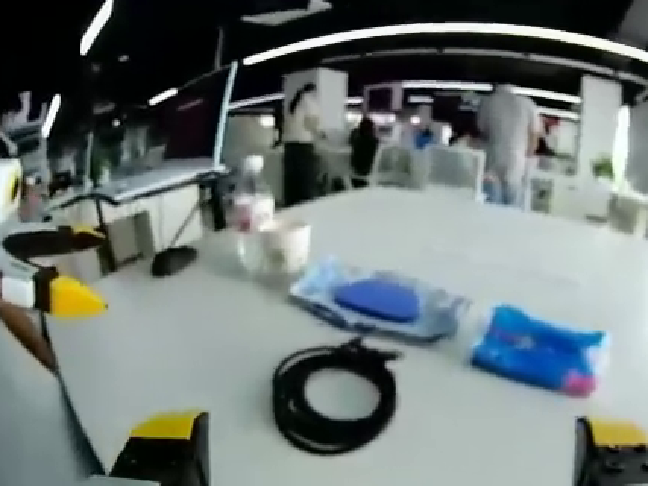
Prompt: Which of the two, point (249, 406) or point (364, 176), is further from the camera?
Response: Point (364, 176)

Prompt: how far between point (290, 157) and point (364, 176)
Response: 113.4 cm

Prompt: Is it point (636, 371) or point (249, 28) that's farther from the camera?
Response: Point (249, 28)

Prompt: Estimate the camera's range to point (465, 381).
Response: 24.9 cm

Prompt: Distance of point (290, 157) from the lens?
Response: 368.0 cm

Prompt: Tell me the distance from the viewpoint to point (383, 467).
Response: 17.8 cm

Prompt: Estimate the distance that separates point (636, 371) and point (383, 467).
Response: 30.1 cm

